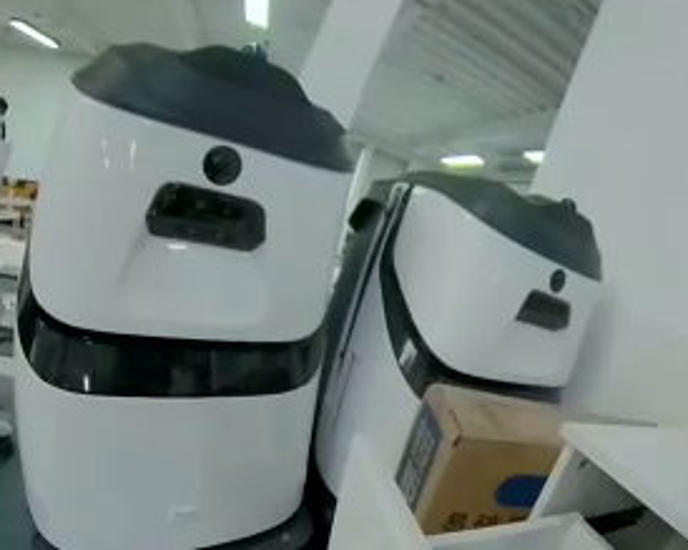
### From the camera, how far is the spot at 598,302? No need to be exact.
That's 98 cm.

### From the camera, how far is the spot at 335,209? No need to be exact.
That's 71 cm.

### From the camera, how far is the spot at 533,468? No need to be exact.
That's 46 cm.

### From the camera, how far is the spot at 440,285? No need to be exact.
That's 75 cm.

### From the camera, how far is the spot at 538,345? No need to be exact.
That's 77 cm.

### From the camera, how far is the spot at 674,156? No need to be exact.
That's 85 cm.

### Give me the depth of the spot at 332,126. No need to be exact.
It's 70 cm away.

